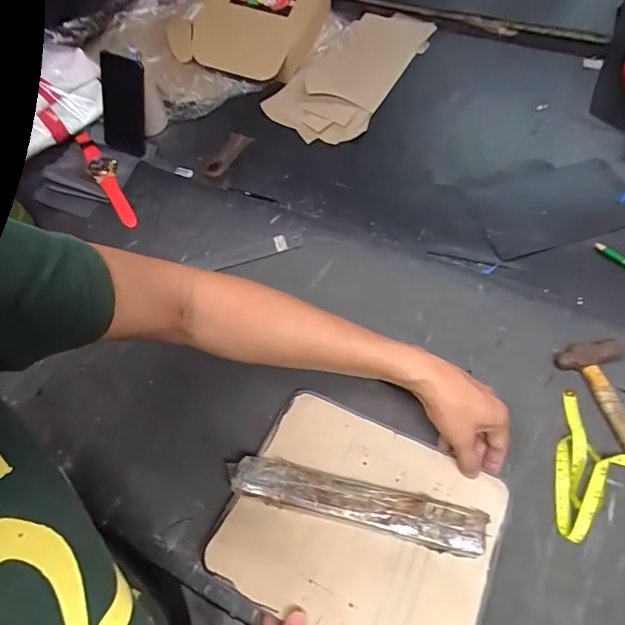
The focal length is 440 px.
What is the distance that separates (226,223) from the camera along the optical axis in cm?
73.7

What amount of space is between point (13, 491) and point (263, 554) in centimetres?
28.0

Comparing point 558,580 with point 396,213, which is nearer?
point 558,580

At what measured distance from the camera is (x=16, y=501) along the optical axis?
24.8 cm

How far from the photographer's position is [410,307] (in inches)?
24.07

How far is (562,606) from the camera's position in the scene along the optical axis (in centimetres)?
43.1

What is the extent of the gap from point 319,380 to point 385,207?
34.9cm

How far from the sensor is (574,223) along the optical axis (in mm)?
689

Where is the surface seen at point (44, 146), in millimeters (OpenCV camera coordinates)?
(-517, -320, 857)

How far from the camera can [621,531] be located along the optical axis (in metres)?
0.46

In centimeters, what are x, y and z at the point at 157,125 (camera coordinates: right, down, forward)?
(-31.2, -37.8, 89.8)

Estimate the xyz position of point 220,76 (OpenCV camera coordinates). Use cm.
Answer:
(-20.0, -51.0, 96.3)

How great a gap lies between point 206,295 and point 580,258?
55.0 centimetres

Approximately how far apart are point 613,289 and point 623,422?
203 millimetres

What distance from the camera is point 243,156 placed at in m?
0.83

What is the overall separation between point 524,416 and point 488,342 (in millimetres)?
98

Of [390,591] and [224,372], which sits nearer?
[390,591]

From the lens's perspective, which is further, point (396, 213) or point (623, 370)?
point (396, 213)

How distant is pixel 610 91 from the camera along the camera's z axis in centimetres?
85.1

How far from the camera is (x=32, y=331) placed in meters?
0.28

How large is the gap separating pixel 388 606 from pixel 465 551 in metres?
0.09

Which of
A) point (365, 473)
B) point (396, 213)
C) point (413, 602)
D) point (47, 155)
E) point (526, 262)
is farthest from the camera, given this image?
point (47, 155)

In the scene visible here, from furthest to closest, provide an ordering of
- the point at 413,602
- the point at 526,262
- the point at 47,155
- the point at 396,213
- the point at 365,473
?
the point at 47,155, the point at 396,213, the point at 526,262, the point at 365,473, the point at 413,602
